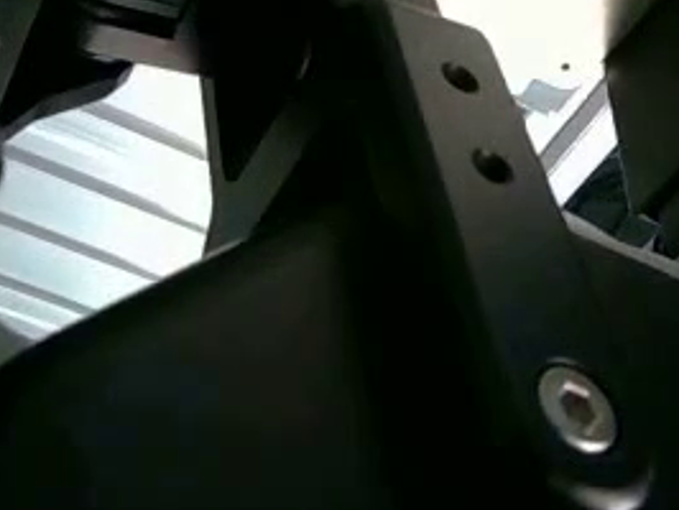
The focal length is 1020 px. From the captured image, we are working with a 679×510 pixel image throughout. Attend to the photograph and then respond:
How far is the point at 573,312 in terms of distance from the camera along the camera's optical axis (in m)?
0.074

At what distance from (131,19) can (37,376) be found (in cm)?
5.4

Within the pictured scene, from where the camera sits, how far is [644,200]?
139mm

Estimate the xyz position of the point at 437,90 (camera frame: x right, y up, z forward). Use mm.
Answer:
(8, 14, 85)

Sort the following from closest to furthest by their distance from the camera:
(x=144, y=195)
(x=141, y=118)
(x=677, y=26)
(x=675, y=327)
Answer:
(x=675, y=327) → (x=677, y=26) → (x=141, y=118) → (x=144, y=195)

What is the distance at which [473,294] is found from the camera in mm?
71

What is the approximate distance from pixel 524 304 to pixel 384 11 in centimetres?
3.3

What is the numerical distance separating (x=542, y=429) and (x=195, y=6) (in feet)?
0.211

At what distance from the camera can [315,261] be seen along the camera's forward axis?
0.080 m

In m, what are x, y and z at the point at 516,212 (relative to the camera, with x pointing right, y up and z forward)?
(0.014, 0.003, 0.079)

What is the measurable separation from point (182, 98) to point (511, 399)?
1.084 feet

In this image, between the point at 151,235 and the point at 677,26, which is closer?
the point at 677,26

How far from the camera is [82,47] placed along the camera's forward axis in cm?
10.8

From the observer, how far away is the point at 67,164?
41.5cm

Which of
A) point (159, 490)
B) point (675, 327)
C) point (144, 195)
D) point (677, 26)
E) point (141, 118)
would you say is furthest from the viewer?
point (144, 195)

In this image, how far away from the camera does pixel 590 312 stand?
7.5cm

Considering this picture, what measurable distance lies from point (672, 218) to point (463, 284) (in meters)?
0.072

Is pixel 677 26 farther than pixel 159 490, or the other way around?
pixel 677 26

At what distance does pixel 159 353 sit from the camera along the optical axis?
6.9 cm

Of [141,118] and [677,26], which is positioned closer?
[677,26]

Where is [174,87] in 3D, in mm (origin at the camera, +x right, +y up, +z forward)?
(-60, 62, 379)

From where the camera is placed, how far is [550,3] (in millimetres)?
150
